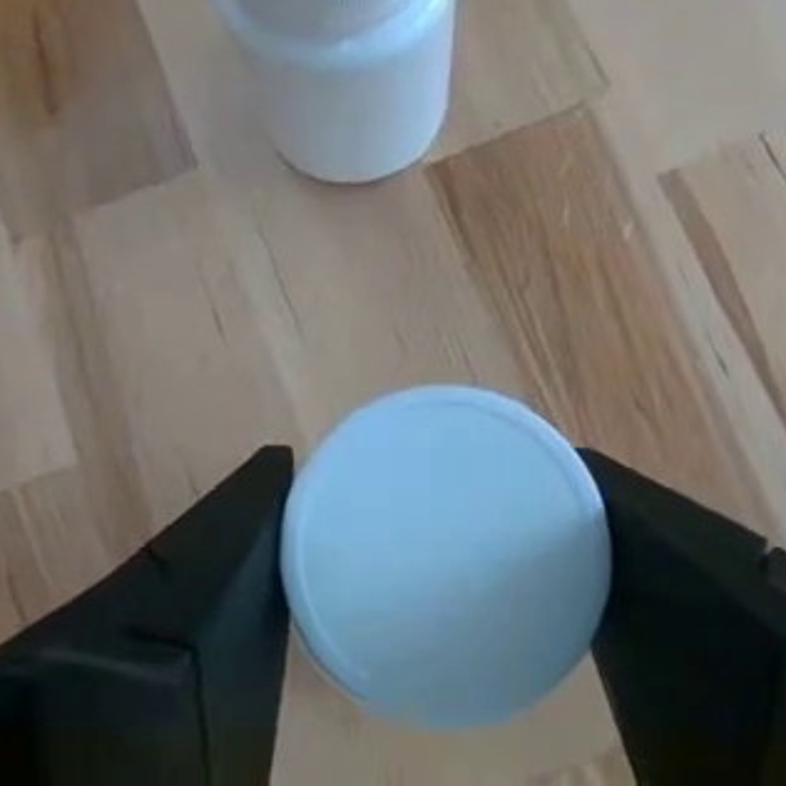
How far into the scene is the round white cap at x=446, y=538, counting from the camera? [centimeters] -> About 8.4 cm.
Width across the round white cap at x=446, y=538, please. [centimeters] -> About 3.4 cm.
